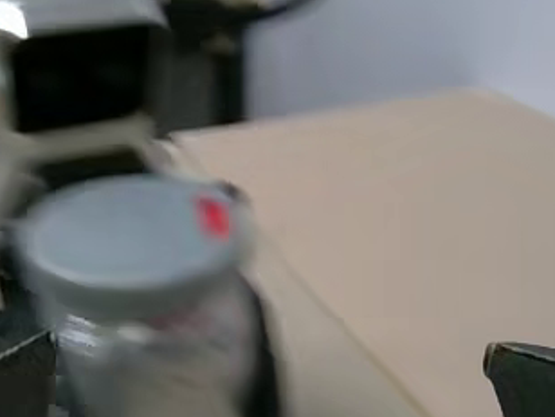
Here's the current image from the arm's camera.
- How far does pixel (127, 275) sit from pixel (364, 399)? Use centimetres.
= 29.0
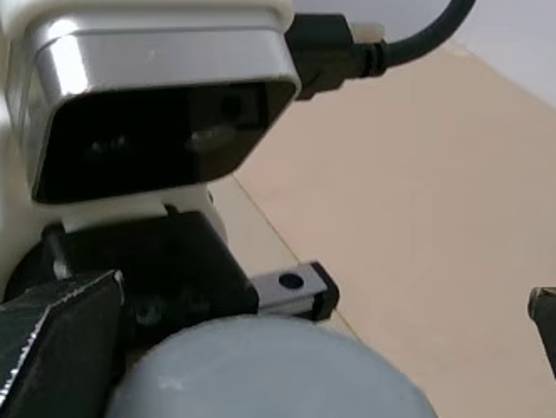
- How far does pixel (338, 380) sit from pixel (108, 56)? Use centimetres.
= 5.6
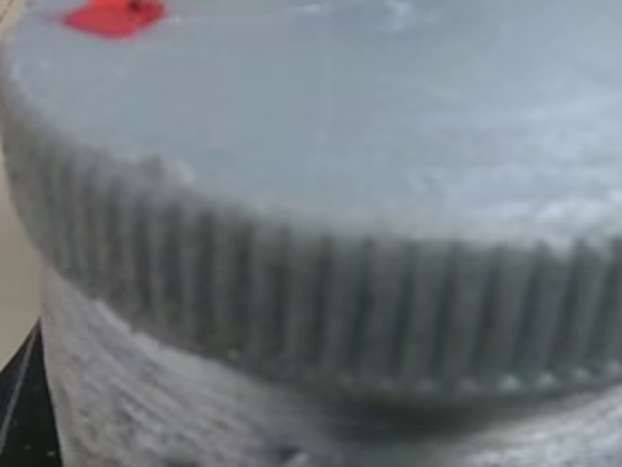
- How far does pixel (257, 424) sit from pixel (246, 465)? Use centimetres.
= 0.3
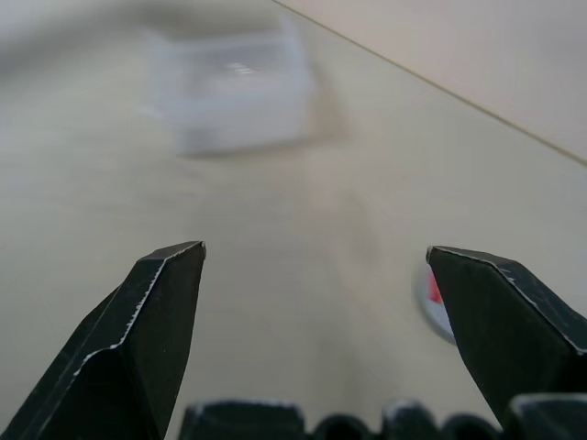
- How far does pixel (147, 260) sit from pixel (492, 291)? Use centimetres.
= 7.0
